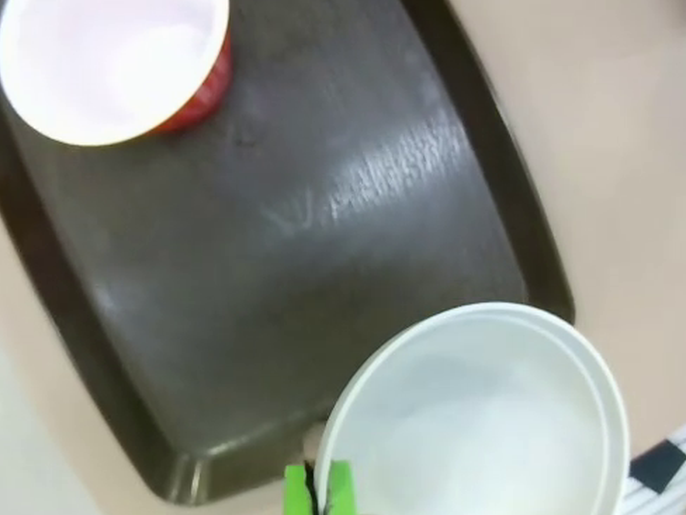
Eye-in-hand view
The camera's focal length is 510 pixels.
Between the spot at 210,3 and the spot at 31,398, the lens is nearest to the spot at 210,3.
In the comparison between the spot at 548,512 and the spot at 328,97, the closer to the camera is the spot at 548,512.
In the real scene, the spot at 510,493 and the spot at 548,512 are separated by 2 cm, point to point.
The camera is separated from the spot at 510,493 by 16 cm.
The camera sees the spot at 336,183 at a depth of 28 cm.
